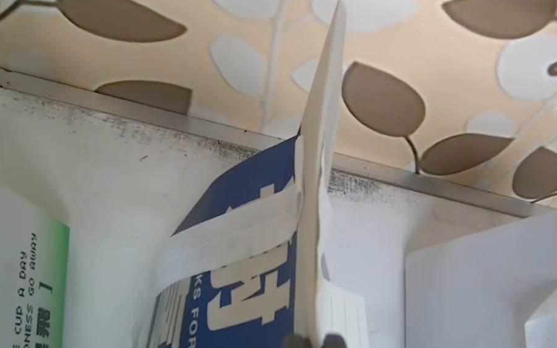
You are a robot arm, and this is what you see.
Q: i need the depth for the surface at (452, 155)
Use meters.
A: 0.45 metres.
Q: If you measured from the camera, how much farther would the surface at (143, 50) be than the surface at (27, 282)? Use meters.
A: 0.10 metres.
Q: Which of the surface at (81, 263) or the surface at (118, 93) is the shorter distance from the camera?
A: The surface at (81, 263).
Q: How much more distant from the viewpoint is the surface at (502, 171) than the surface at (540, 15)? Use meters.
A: 0.17 metres.
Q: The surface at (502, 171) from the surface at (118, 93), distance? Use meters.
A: 0.43 metres.
